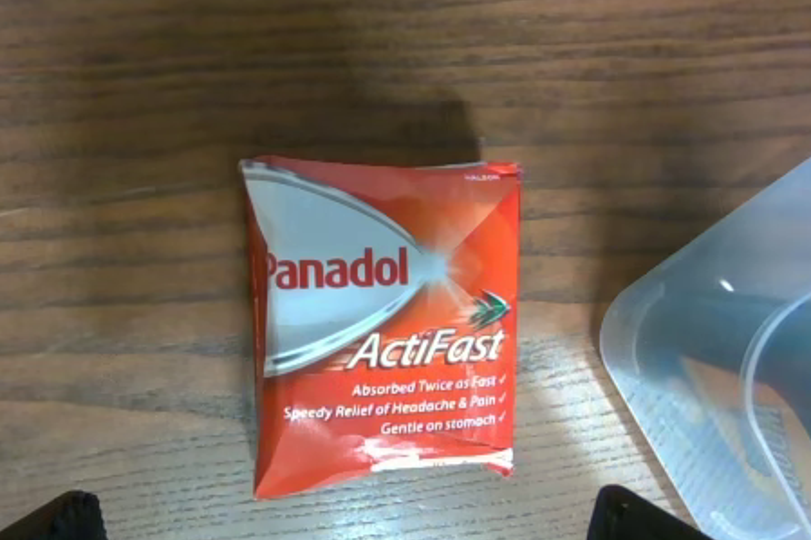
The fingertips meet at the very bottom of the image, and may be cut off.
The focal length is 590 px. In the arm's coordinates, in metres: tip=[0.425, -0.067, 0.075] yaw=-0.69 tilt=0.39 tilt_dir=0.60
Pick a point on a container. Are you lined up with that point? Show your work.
Container: at (763, 349)
Spot straight below the gripper: (305, 436)
Gap right in the picture ≈ 0.156 m
Gap up in the picture ≈ 0.016 m
Picture right, in the arm's axes = (cos(yaw), sin(yaw)) = (cos(-0.69), sin(-0.69)) = (0.771, -0.637)
Picture up, in the arm's axes = (-sin(yaw), cos(yaw)) = (0.637, 0.771)
Move = gap right · picture right + gap up · picture up = 0.156 · (0.771, -0.637) + 0.016 · (0.637, 0.771) = (0.130, -0.087) m
New position = tip + move = (0.425, -0.067) + (0.130, -0.087) = (0.555, -0.154) m
Distance to move = √(0.130² + (-0.087)²) = 0.156 m
Lined up (within 0.02 m)? 0.156 ≥ 0.02, so no
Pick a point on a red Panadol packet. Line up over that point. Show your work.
Red Panadol packet: at (383, 320)
Spot straight below the gripper: (305, 436)
Gap right in the picture ≈ 0.018 m
Gap up in the picture ≈ 0.028 m
Picture right, in the arm's axes = (cos(yaw), sin(yaw)) = (cos(-0.69), sin(-0.69)) = (0.771, -0.637)
Picture up, in the arm's axes = (-sin(yaw), cos(yaw)) = (0.637, 0.771)
Move = gap right · picture right + gap up · picture up = 0.018 · (0.771, -0.637) + 0.028 · (0.637, 0.771) = (0.032, 0.010) m
New position = tip + move = (0.425, -0.067) + (0.032, 0.010) = (0.457, -0.057) m
Distance to move = √(0.032² + 0.010²) = 0.034 m
Lined up already (within 0.02 m)? 0.034 ≥ 0.02, so no
